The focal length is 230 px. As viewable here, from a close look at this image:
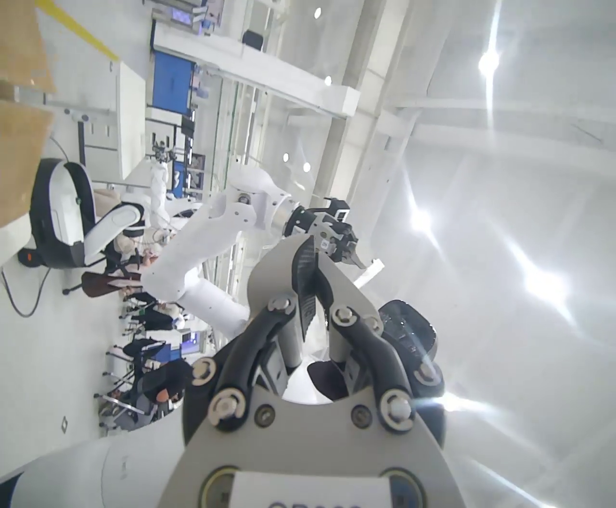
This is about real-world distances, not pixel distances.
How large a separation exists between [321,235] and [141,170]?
2.84 m

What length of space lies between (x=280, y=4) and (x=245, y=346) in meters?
6.51

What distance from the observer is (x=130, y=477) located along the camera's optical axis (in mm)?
356

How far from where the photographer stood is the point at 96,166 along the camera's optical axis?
2194 millimetres

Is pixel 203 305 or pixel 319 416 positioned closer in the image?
pixel 319 416

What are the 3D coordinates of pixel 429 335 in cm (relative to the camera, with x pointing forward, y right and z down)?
(51.1, 26.1, 18.3)

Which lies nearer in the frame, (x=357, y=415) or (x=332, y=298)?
(x=357, y=415)

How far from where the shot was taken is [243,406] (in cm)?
6.1

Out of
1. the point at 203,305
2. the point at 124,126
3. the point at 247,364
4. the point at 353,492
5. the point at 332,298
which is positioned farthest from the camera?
the point at 124,126

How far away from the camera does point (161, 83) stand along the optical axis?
432.4 cm

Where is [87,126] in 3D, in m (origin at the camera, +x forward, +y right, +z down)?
(2.052, -2.191, -1.230)

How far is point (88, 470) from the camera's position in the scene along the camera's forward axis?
36.1 centimetres

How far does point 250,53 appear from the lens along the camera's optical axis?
4.24m

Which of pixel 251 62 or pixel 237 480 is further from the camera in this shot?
pixel 251 62

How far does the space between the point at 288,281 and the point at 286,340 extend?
0.080ft

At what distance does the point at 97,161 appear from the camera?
218.5 centimetres

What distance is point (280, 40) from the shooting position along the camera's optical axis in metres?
4.62

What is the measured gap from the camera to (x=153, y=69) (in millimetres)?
4167

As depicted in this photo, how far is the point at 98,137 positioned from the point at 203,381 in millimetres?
3148

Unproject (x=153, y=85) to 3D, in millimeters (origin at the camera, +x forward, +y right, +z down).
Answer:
(4286, -3190, -3337)

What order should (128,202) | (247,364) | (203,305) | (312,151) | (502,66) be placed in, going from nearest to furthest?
1. (247,364)
2. (203,305)
3. (128,202)
4. (502,66)
5. (312,151)

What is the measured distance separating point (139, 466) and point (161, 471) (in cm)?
4.7

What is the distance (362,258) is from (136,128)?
1921mm
